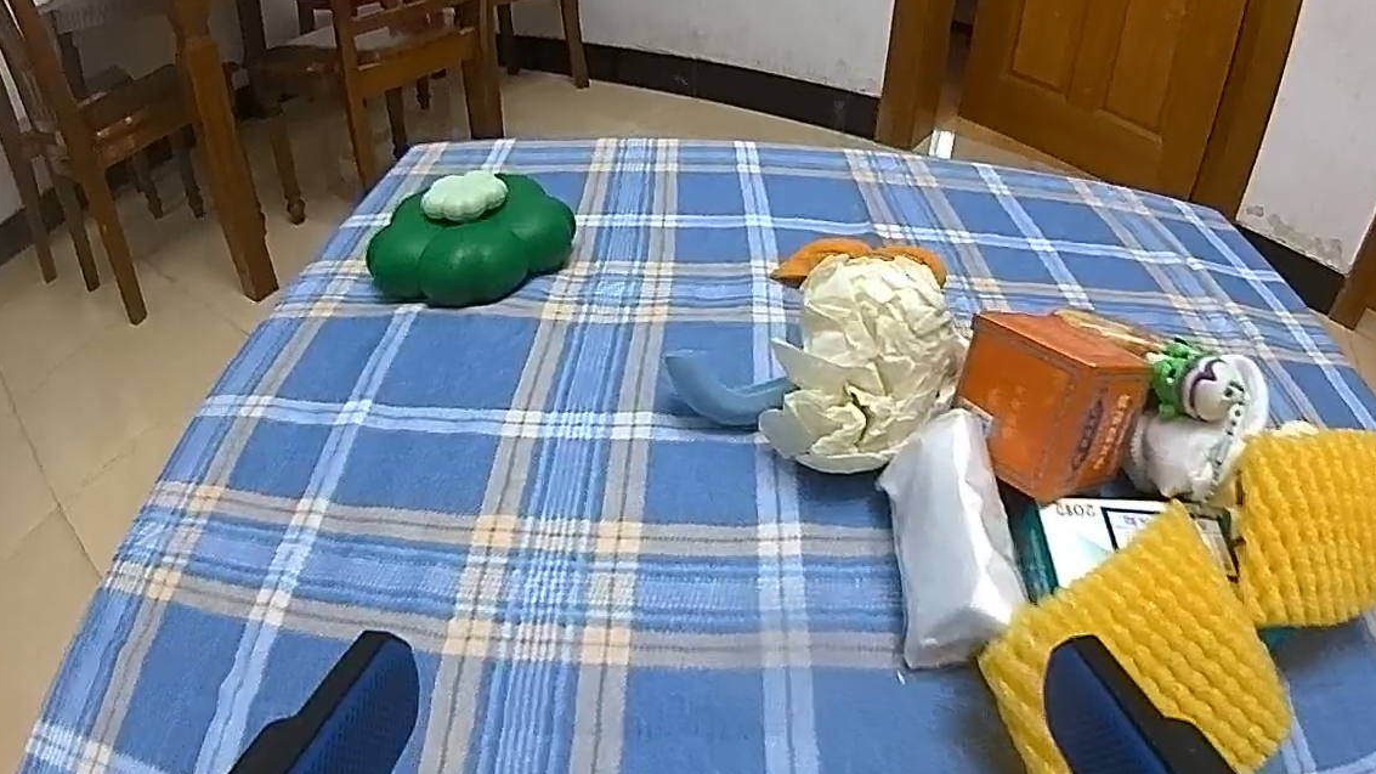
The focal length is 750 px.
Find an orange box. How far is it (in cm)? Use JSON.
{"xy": [1059, 384], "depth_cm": 19.6}
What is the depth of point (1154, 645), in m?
0.152
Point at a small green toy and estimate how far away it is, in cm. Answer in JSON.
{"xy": [458, 242], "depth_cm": 29.2}
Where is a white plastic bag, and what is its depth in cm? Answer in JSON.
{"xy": [951, 521], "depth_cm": 18.8}
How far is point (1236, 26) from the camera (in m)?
1.368
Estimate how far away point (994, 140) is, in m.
2.005
